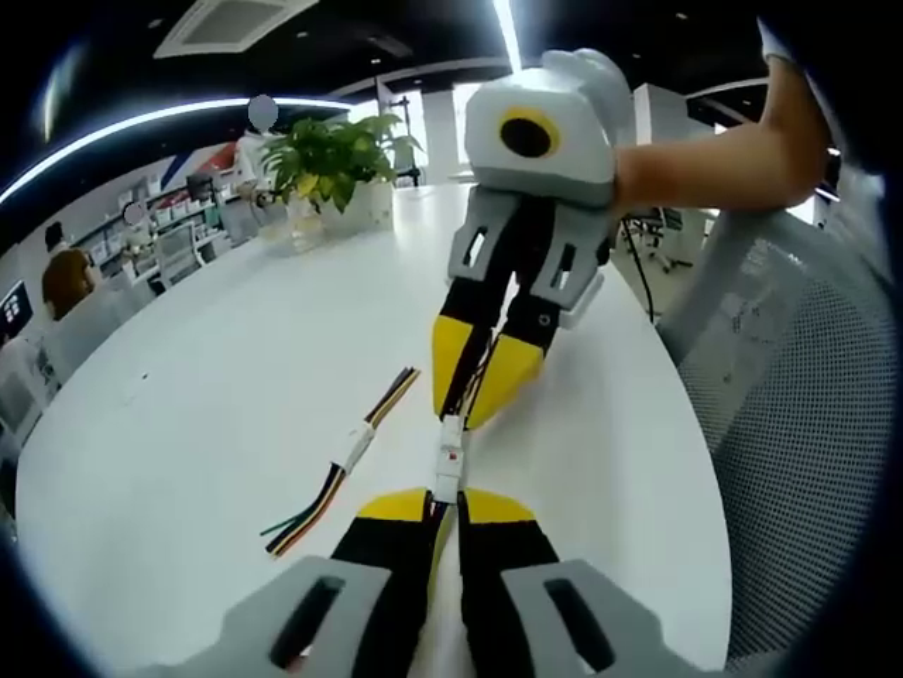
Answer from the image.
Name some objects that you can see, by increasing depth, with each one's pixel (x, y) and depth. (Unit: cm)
multicolored wire harness: [292, 528], 12.5 cm
green potted plant: [344, 171], 54.0 cm

